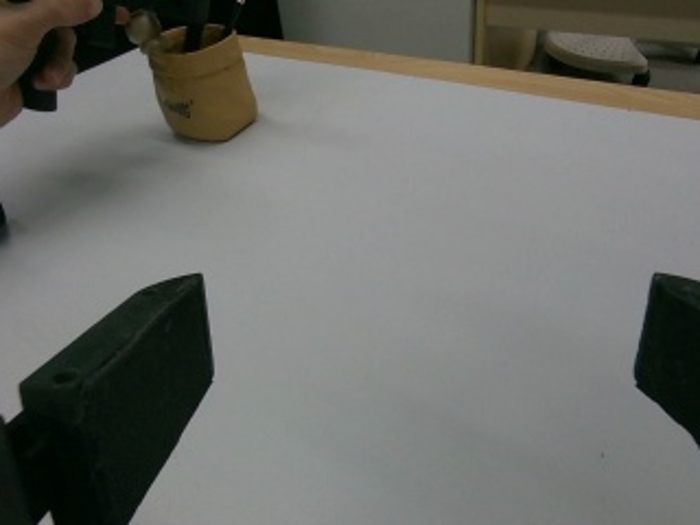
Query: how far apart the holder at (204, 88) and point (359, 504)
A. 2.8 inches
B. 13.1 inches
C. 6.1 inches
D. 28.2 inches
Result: B
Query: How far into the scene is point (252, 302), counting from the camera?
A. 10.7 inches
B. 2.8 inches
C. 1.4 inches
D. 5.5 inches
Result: A
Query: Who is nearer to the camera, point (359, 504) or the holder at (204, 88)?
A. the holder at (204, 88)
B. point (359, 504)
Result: B
